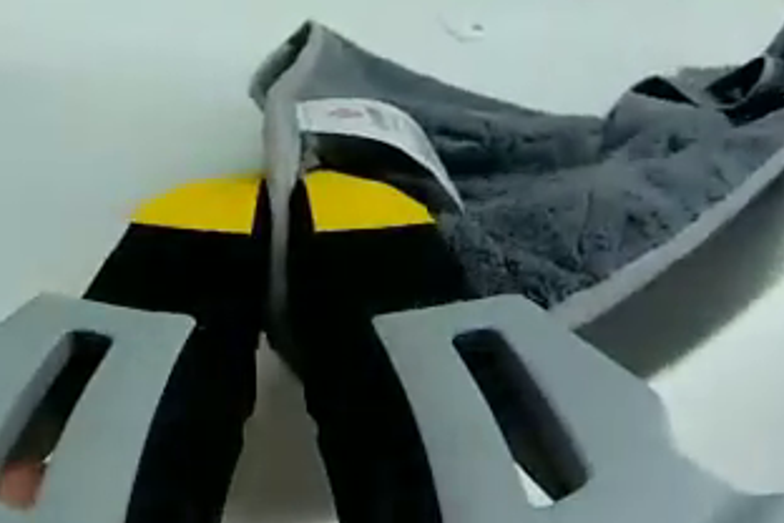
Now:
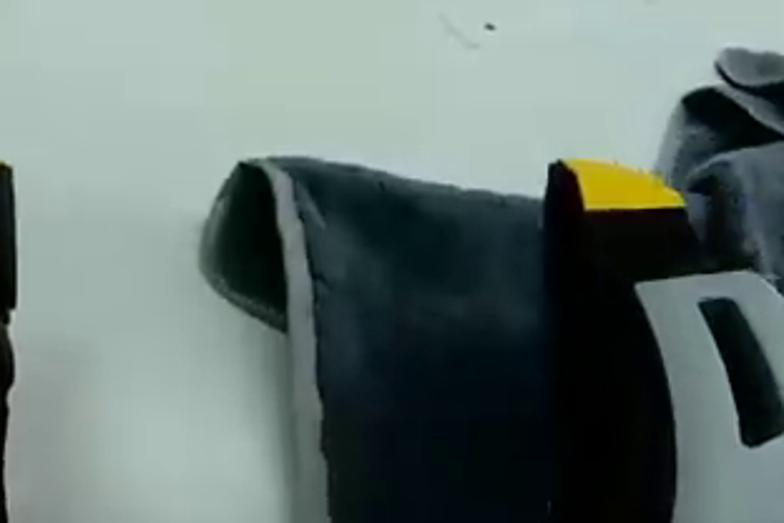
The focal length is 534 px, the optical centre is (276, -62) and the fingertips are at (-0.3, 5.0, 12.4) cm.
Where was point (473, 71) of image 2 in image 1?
[461, 52]
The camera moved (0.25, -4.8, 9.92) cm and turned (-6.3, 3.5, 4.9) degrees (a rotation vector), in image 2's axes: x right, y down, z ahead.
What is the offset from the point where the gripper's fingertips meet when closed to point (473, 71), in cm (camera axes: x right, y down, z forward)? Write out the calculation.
Match in image 1: (461, 52)
Lens distortion: large, but it has little effect on this depth
Corrected for the turn = (461, 52) rotated by (6.3, -3.5, -4.9) degrees = (429, -24)
Parallax in y = -24 - 71 = -95 px
Pixels from centre = -24 - (-62) = 38 px
Depth = (focal length · move down - pixels from centre · move ahead) / parallax = (534 · (-4.8) - 38 · 9.92) / (-95) = (-2563.2 - 376.96) / (-95) = -2940.16 / (-95) = 30.9 cm
Right of the camera ≈ 12.3 cm
Down from the camera ≈ 8.3 cm
From the fingertips = (right, down, depth) - fingertips = (12.3, 8.3, 30.9) - (-0.3, 5.0, 12.4) = (12.6, 3.3, 18.5) cm
If I closed now, would that point be between the fingertips? no
